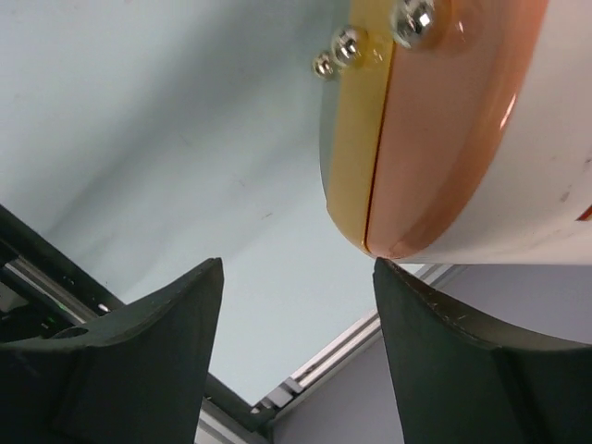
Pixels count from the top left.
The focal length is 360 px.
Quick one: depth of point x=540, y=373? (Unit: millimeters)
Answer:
That's 48 millimeters.
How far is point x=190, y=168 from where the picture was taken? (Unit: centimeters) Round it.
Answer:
34 centimeters.
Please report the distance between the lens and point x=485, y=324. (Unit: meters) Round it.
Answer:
Approximately 0.08 meters.
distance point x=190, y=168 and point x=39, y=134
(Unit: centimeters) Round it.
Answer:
roughly 13 centimeters
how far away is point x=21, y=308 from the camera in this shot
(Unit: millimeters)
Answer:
Depth: 347 millimeters.
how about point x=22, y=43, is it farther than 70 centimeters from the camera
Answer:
No
